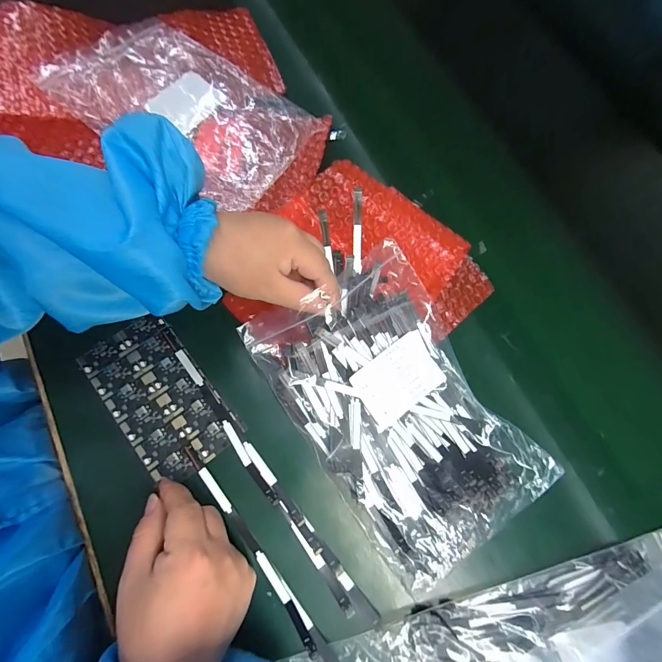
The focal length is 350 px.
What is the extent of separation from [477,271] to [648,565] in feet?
0.849

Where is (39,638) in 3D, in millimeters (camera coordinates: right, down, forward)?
(-140, 148, 167)

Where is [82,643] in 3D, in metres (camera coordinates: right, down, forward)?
(-0.150, 0.189, 0.211)

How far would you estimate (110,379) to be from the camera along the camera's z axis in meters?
0.283

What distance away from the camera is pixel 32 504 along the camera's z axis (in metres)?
0.222

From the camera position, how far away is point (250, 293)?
23.7 cm

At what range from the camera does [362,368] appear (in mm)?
282

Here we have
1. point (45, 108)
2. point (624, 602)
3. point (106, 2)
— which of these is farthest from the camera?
point (106, 2)

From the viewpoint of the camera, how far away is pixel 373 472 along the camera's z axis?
0.888ft

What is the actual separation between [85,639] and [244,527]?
0.107 meters

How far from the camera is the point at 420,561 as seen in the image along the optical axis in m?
0.247

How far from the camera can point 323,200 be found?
32.1cm

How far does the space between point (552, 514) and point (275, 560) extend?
0.711 feet

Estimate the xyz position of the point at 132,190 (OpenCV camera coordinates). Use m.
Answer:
(-0.106, -0.076, 0.188)

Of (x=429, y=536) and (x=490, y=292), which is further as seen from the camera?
(x=490, y=292)

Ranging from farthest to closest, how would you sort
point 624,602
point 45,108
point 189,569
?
point 45,108
point 624,602
point 189,569

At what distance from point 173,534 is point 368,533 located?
135 millimetres

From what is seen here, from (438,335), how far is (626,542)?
0.212 meters

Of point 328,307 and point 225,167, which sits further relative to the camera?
point 225,167

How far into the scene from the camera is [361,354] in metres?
0.282

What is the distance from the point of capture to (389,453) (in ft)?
0.908

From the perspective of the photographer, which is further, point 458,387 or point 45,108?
point 45,108

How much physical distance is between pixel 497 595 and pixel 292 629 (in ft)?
0.495
